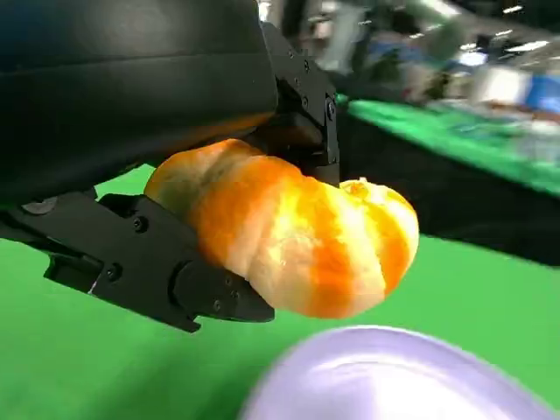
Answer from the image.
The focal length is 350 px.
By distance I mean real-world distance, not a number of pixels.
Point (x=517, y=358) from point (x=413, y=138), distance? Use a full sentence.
Measured point to point, point (x=517, y=358) and point (x=413, y=138) are 22.3 inches apart.
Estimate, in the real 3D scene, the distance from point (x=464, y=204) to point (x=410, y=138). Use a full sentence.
Point (x=410, y=138) lies at a distance from point (x=464, y=204) of about 8.1 inches.
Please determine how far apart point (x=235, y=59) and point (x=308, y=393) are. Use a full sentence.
The segment joining point (x=235, y=59) and point (x=308, y=393) has a length of 7.3 inches.
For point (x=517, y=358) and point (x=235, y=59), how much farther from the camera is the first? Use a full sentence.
The depth gap between point (x=235, y=59) and the farther point (x=517, y=358) is 8.1 inches.
